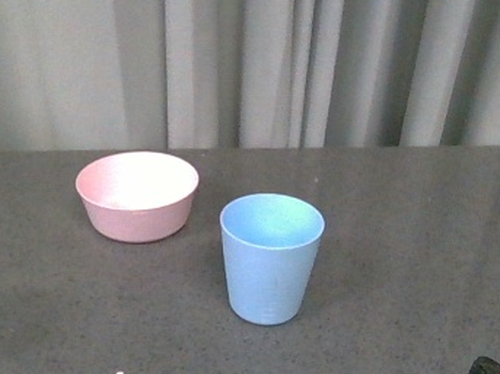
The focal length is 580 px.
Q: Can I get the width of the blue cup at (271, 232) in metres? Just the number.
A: 0.066
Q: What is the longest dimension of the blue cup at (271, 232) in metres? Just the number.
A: 0.102
